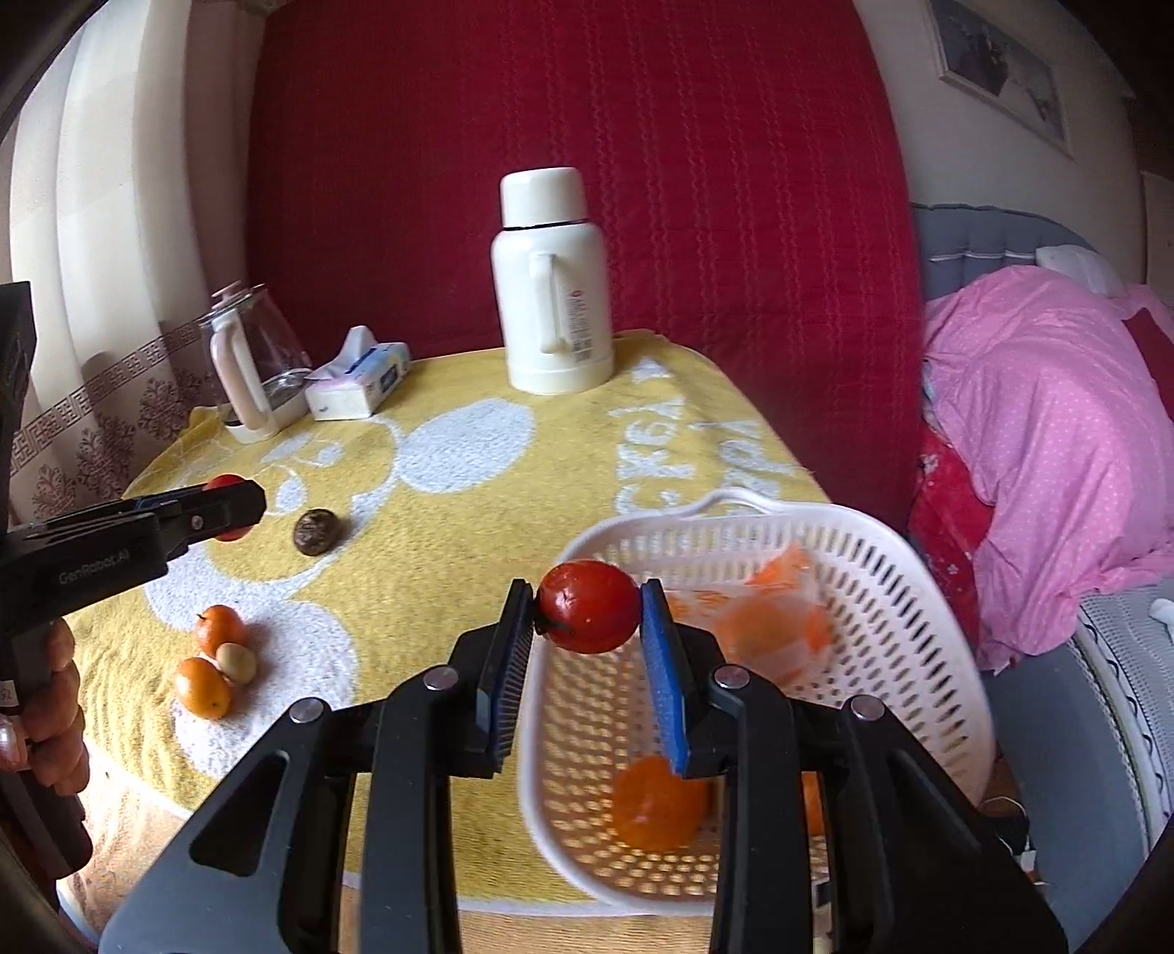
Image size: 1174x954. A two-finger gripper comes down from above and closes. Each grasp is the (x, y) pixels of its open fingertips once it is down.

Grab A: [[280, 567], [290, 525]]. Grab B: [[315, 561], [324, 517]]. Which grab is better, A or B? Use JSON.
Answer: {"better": "B", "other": "misses"}

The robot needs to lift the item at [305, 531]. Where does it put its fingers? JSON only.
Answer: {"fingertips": [[280, 542], [360, 525]]}

